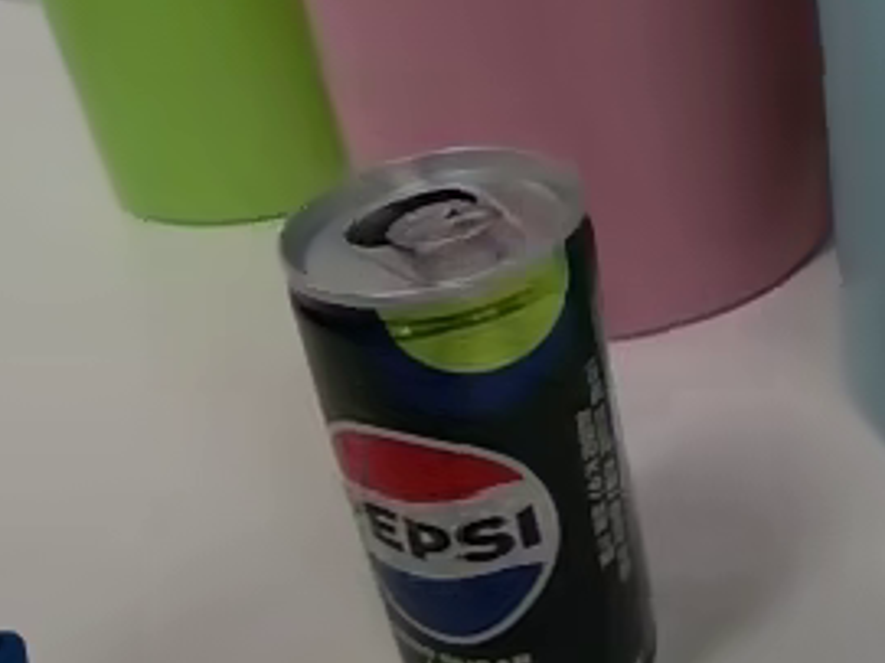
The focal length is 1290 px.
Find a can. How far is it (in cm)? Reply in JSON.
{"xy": [455, 344], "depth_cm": 19.8}
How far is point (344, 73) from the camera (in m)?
0.356
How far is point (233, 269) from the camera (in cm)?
44.7
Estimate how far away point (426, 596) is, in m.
0.227
